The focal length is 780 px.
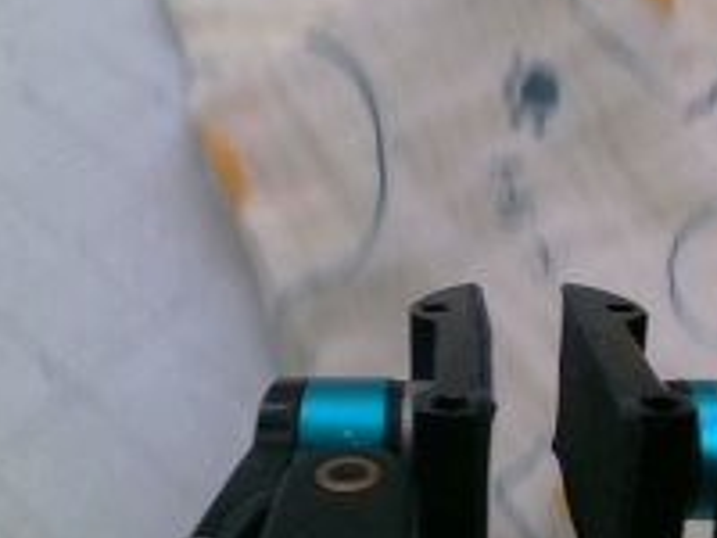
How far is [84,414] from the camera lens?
14.7 cm

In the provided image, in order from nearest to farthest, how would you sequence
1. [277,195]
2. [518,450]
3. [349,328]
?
[518,450] → [349,328] → [277,195]

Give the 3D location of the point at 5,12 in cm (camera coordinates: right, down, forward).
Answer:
(-8.7, -6.4, 20.9)

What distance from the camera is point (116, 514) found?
5.39 inches

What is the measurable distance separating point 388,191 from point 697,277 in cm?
6.9

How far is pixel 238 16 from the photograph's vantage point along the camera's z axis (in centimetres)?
20.7

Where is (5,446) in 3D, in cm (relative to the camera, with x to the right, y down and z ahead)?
(-6.2, 3.2, 14.4)

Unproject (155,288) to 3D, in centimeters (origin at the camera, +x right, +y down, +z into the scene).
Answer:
(-4.0, 0.4, 16.2)

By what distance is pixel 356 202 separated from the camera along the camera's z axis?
170 mm

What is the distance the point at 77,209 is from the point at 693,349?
13.1 cm

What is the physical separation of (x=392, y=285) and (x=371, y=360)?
0.061 feet

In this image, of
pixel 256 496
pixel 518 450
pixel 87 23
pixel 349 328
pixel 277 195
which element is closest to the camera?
pixel 256 496

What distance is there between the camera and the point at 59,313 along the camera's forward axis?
159 mm

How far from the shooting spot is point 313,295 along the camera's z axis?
155 mm

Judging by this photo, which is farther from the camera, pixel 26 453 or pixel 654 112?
pixel 654 112

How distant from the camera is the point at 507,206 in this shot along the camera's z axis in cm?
17.1

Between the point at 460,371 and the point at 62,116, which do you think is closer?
the point at 460,371

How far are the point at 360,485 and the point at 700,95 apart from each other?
0.160 m

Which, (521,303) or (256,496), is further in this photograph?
(521,303)

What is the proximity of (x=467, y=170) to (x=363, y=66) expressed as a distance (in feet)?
0.124

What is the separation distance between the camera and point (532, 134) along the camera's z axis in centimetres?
18.0

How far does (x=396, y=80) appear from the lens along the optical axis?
0.617ft

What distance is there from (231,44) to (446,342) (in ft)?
0.448
